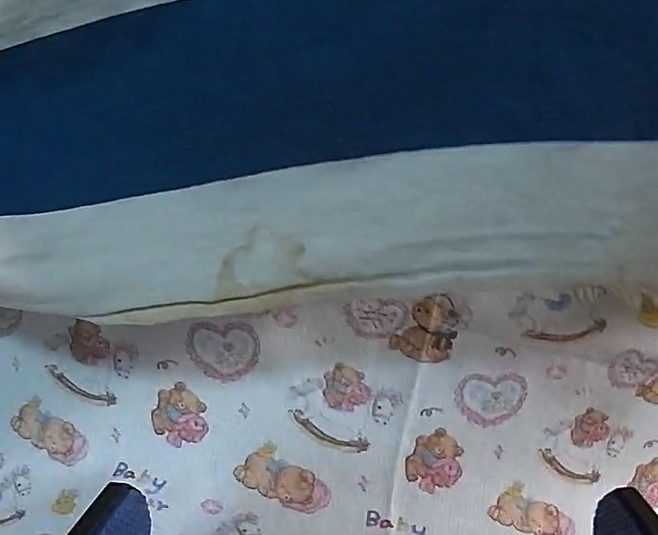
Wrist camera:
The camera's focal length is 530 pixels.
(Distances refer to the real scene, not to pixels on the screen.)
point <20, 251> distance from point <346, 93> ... 0.115 m
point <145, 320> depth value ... 0.165 m
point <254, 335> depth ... 0.245 m
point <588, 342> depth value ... 0.225 m
